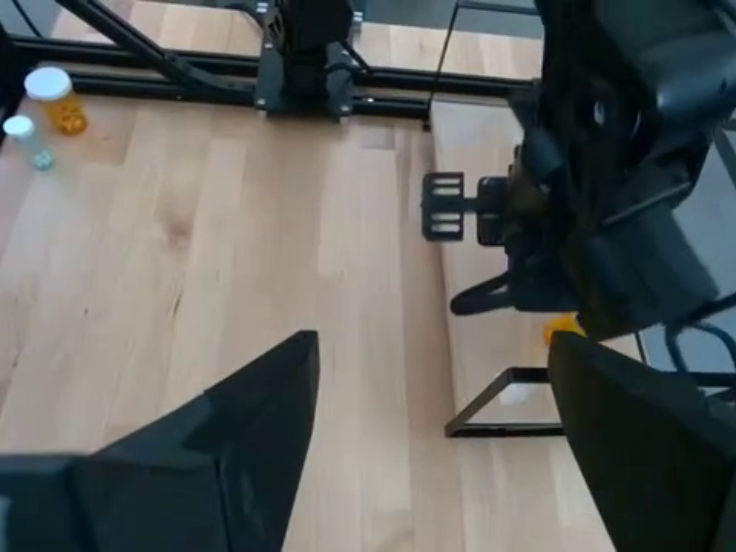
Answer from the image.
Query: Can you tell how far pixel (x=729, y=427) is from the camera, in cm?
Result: 6.2 cm.
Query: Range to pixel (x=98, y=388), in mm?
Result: 475 mm.
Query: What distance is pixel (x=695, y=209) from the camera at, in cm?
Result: 174.5 cm.
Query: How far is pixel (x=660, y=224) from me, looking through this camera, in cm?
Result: 25.2 cm.
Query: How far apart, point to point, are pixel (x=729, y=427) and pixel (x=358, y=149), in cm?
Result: 61.1 cm.
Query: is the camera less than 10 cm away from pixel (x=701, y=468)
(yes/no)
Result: Yes.
